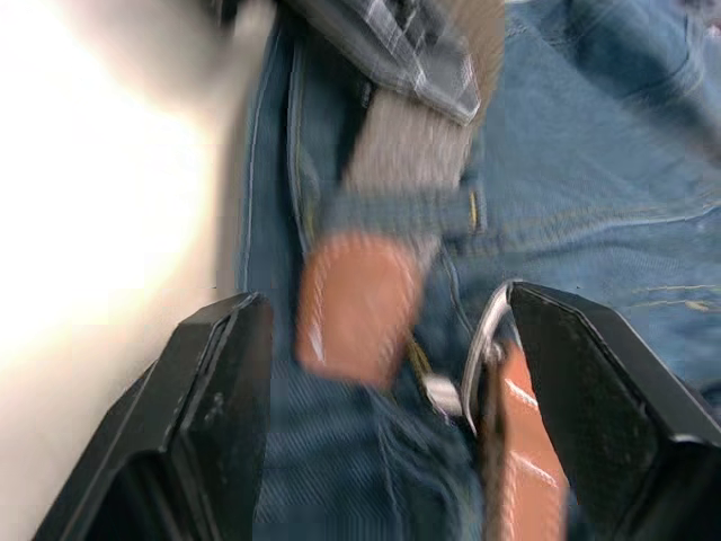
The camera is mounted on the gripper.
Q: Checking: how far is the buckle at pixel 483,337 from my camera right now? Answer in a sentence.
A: Looking through the camera, the buckle at pixel 483,337 is about 12.5 centimeters away.
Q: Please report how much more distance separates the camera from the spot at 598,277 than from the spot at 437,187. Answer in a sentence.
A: The depth gap between the spot at 437,187 and the farther spot at 598,277 is 3.8 centimeters.
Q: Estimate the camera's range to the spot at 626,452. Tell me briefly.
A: The spot at 626,452 sits 6.2 centimeters from the camera.
